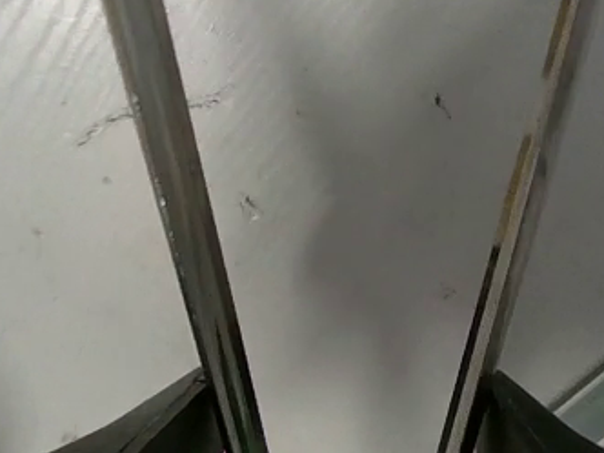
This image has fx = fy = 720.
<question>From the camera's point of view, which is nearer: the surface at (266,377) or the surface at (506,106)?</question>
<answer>The surface at (506,106) is in front.</answer>
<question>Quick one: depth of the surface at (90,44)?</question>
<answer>The surface at (90,44) sits about 0.162 metres away.</answer>
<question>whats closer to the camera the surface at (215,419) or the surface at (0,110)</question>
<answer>The surface at (215,419) is closer to the camera.</answer>
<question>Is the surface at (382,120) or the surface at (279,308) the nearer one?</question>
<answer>The surface at (382,120) is closer to the camera.</answer>
